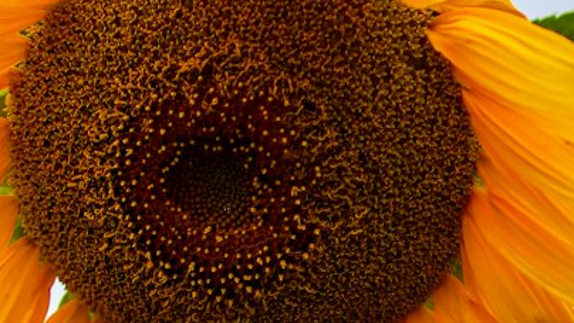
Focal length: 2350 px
[request] Camera distance of the dark brown center disc?
[reply] ~23 inches
[request] Tell me the distance from the viewpoint to the point at (x=500, y=312).
[reply] ~23 inches
[request] need distance the dark brown center disc at (x=242, y=154) to the point at (x=242, y=57)
[reply] ~1 inch
